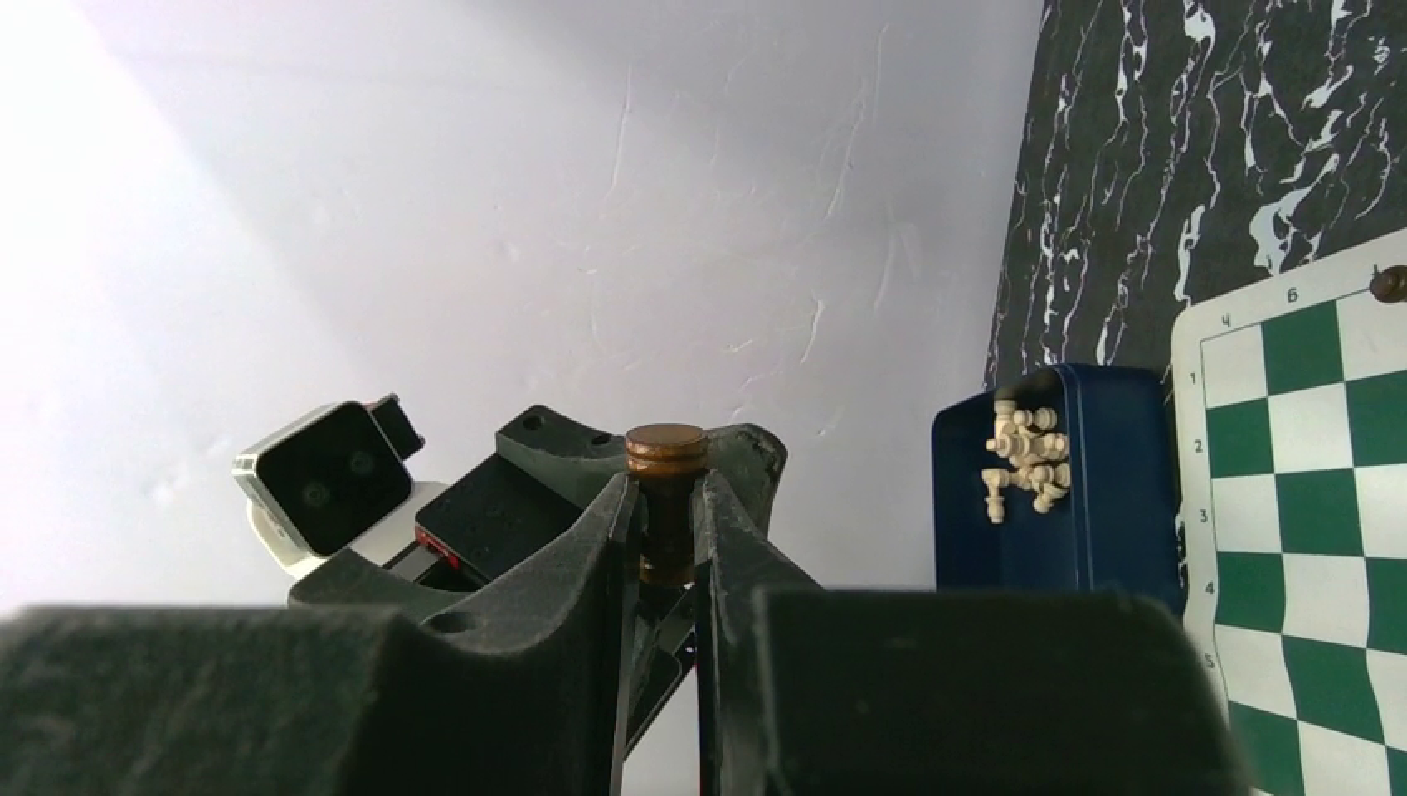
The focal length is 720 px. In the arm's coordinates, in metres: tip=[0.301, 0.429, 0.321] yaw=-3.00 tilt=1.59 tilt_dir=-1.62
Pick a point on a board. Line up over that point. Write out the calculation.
Board: at (1286, 373)
Where the gripper would land: right of the image
Offset right in the image ~ -0.058 m
Offset up in the image ~ 0.159 m
Image right, in the arm's axes = (cos(yaw), sin(yaw)) = (cos(-3.00), sin(-3.00)) = (-0.990, -0.141)
Image up, in the arm's axes = (-sin(yaw), cos(yaw)) = (0.141, -0.990)
Move = offset right * image right + offset up * image up = -0.058 * (-0.990, -0.141) + 0.159 * (0.141, -0.990) = (0.080, -0.149) m
Goal = tip + move = (0.301, 0.429) + (0.080, -0.149) = (0.381, 0.280) m
Length of the move = sqrt(0.080**2 + (-0.149)**2) = 0.169 m
Lined up to begin with (within 0.02 m)? 0.169 >= 0.02, so no
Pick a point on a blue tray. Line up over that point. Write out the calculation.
Blue tray: at (1097, 546)
Where the gripper would land: right of the image
Offset right in the image ~ -0.170 m
Offset up in the image ~ 0.146 m
Image right, in the arm's axes = (cos(yaw), sin(yaw)) = (cos(-3.00), sin(-3.00)) = (-0.990, -0.141)
Image up, in the arm's axes = (-sin(yaw), cos(yaw)) = (0.141, -0.990)
Move = offset right * image right + offset up * image up = -0.170 * (-0.990, -0.141) + 0.146 * (0.141, -0.990) = (0.189, -0.121) m
Goal = tip + move = (0.301, 0.429) + (0.189, -0.121) = (0.490, 0.308) m
Length of the move = sqrt(0.189**2 + (-0.121)**2) = 0.224 m
Lined up to begin with (within 0.02 m)? 0.224 >= 0.02, so no
